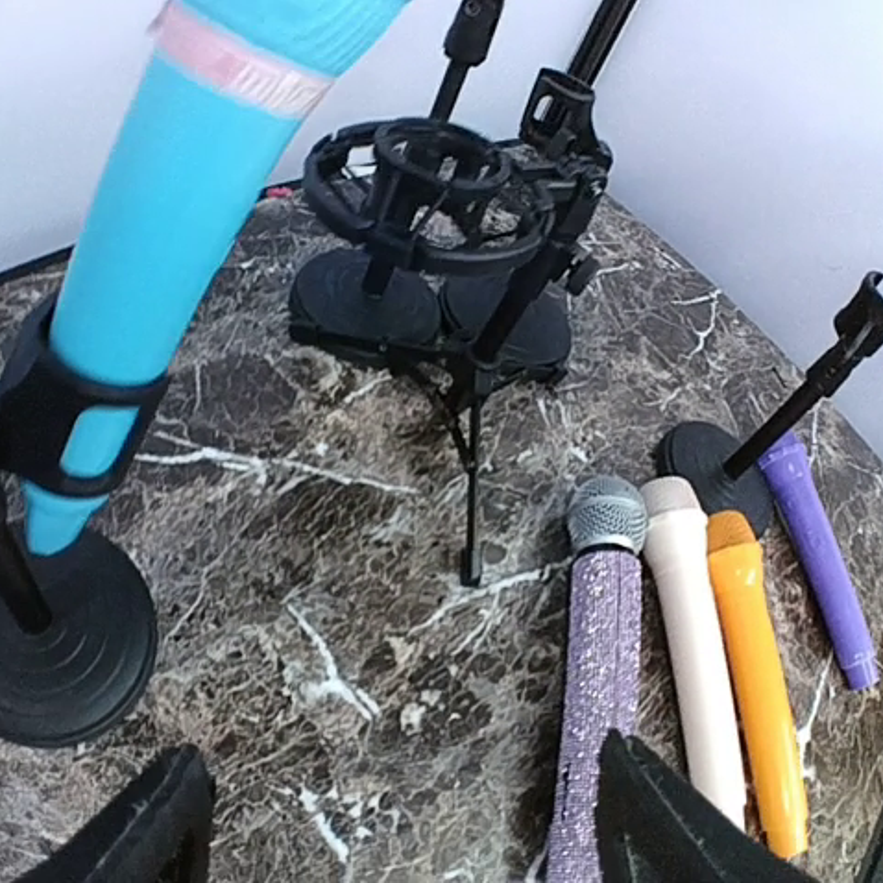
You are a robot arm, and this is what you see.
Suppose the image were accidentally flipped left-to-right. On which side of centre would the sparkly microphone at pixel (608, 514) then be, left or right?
left

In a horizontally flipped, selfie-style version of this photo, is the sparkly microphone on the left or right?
left

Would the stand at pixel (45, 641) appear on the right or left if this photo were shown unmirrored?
left

